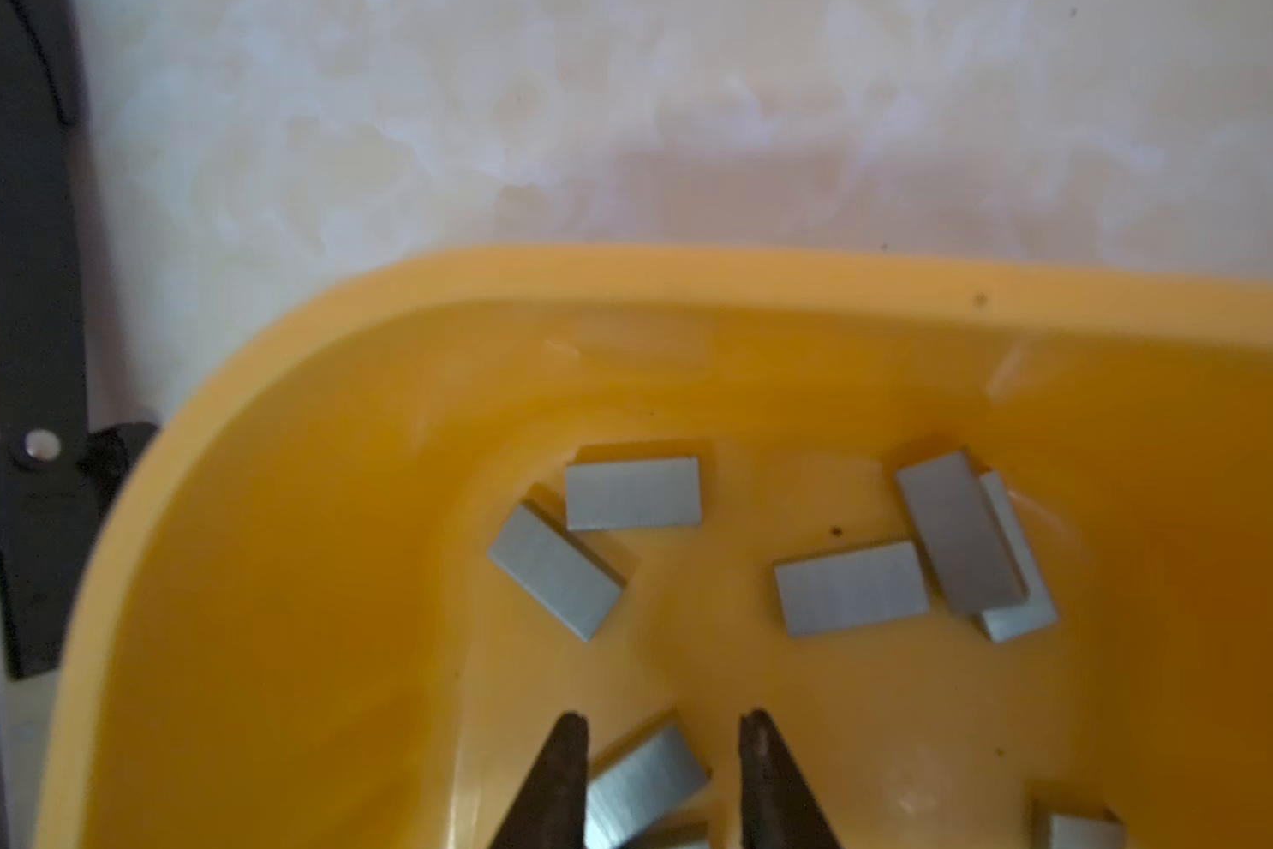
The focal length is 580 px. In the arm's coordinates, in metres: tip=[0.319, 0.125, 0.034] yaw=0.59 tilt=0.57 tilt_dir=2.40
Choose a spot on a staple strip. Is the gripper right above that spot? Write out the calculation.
Staple strip: pixel (643, 778)
Spot straight below the gripper: (669, 695)
Error right in the image ≈ -0.005 m
Error up in the image ≈ -0.012 m
Image right, in the arm's axes = (cos(yaw), sin(yaw)) = (cos(0.59), sin(0.59)) = (0.831, 0.556)
Image up, in the arm's axes = (-sin(yaw), cos(yaw)) = (-0.556, 0.831)
Move = error right × image right + error up × image up = -0.005 × (0.831, 0.556) + (-0.012) × (-0.556, 0.831) = (0.003, -0.013) m
New position = tip + move = (0.319, 0.125) + (0.003, -0.013) = (0.322, 0.112) m
Distance to move = √(0.003² + (-0.013)²) = 0.013 m
Lined up (within 0.02 m)? 0.013 < 0.02, so yes
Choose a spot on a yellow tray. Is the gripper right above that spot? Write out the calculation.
Yellow tray: pixel (643, 275)
Spot straight below the gripper: (669, 695)
Error right in the image ≈ 0.005 m (measured parallel to the ground, though from here the point appears left of the landing spot)
Error up in the image ≈ 0.060 m
Image right, in the arm's axes = (cos(yaw), sin(yaw)) = (cos(0.59), sin(0.59)) = (0.831, 0.556)
Image up, in the arm's axes = (-sin(yaw), cos(yaw)) = (-0.556, 0.831)
Move = error right × image right + error up × image up = 0.005 × (0.831, 0.556) + 0.060 × (-0.556, 0.831) = (-0.029, 0.053) m
New position = tip + move = (0.319, 0.125) + (-0.029, 0.053) = (0.290, 0.178) m
Distance to move = √((-0.029)² + 0.053²) = 0.060 m
Lined up (within 0.02 m)? 0.060 ≥ 0.02, so no
